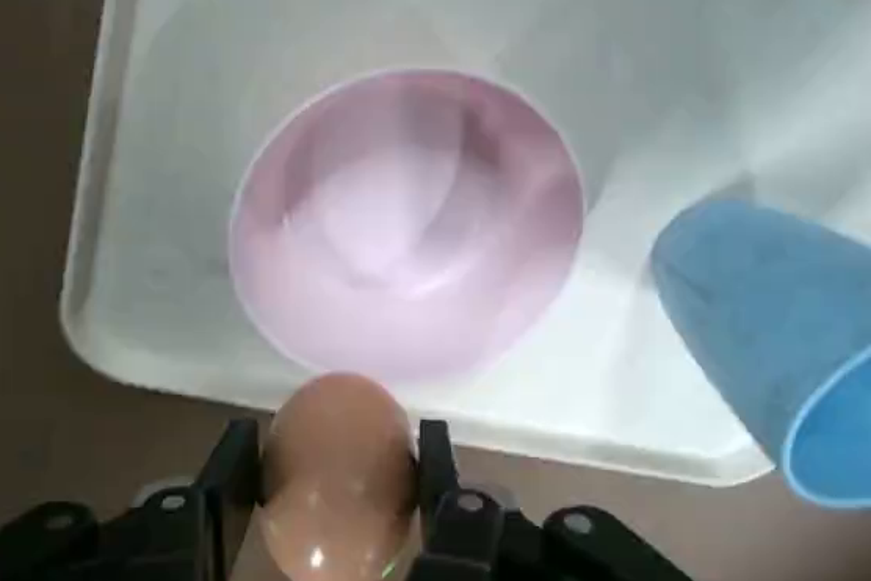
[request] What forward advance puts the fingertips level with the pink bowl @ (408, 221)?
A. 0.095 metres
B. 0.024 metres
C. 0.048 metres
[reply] A
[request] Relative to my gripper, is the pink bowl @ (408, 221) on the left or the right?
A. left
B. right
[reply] B
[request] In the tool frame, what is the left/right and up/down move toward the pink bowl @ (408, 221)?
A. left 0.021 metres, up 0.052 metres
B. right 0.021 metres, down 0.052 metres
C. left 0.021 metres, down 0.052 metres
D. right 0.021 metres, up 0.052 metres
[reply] D
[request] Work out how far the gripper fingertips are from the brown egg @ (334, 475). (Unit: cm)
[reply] 1.9 centimetres
